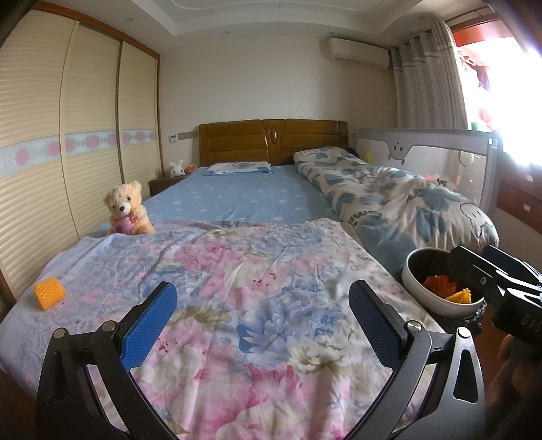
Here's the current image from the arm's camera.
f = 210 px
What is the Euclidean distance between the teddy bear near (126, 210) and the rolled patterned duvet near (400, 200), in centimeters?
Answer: 90.9 centimeters or so.
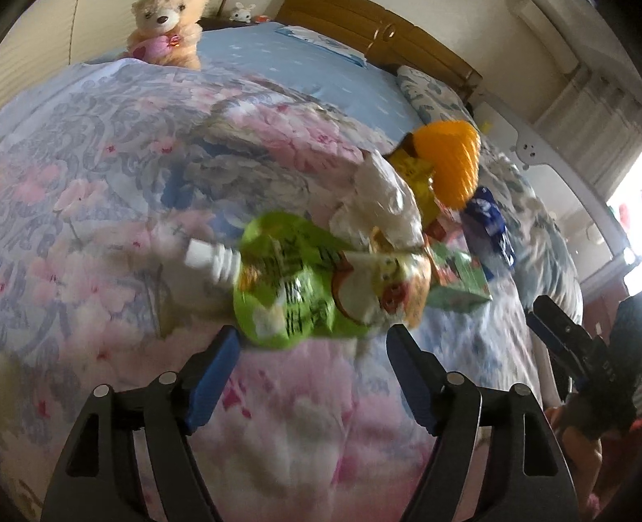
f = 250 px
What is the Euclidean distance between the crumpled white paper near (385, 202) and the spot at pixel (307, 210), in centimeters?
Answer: 6.2 centimeters or so.
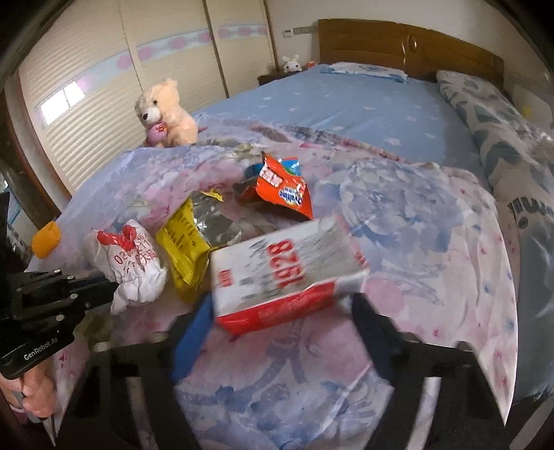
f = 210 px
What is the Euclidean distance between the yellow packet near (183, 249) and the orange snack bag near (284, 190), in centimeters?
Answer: 8.6 centimeters or so.
